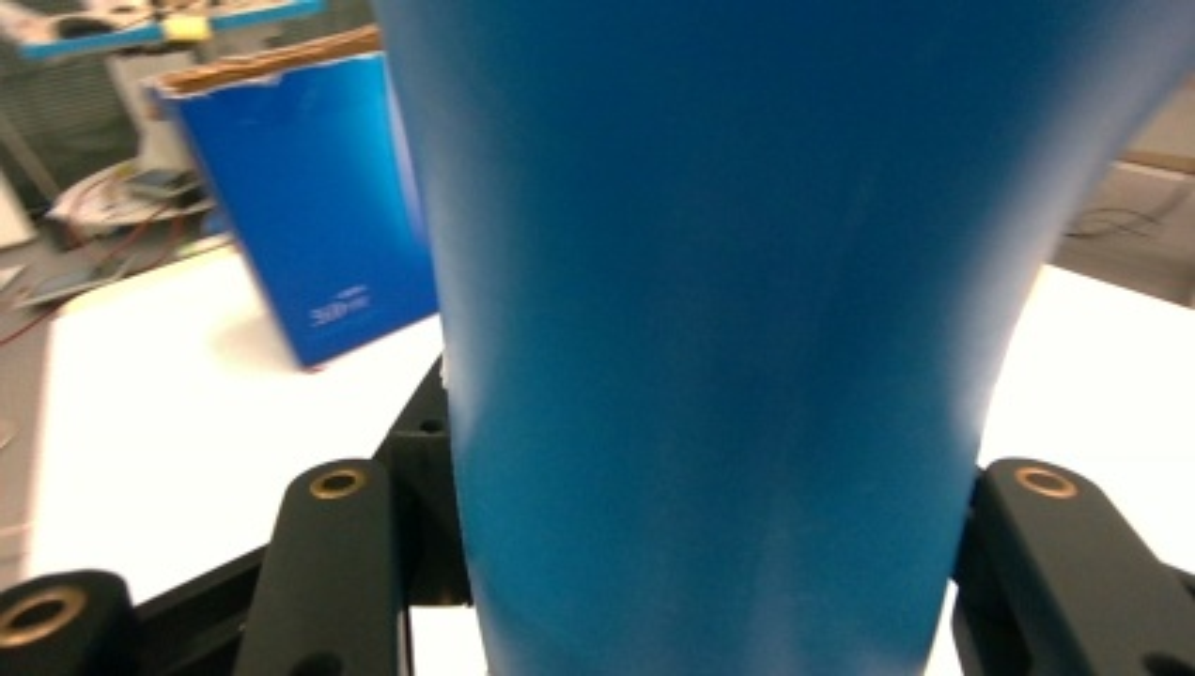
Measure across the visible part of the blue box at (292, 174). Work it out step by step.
Real size ≈ 16.2 cm
Opposite edges: (269, 74), (334, 354)
Size in the image = √((334 − 269)² + (354 − 74)²) = 287 px
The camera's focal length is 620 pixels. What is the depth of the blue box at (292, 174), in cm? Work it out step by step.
Depth = focal length × real size ÷ size in the image = 620 × 16.2 ÷ 287 = 35.0 cm
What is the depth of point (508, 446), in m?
0.056
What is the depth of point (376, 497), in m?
0.072
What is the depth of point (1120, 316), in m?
0.336
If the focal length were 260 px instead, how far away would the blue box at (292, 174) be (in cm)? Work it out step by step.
Depth = focal length × real size ÷ size in the image = 260 × 16.2 ÷ 287 = 14.7 cm
